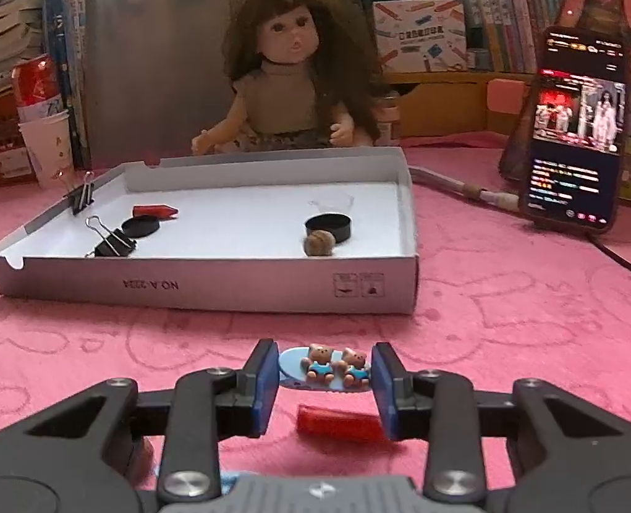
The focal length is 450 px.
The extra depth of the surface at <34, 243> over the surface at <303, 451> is 15.9cm.
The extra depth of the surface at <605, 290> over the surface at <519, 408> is 16.4cm.
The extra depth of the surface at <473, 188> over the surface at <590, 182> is 7.7cm.
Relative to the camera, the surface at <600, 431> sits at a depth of 6.7cm.
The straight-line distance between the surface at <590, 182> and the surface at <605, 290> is 10.1cm.
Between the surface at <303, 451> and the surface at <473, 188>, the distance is 28.6cm.
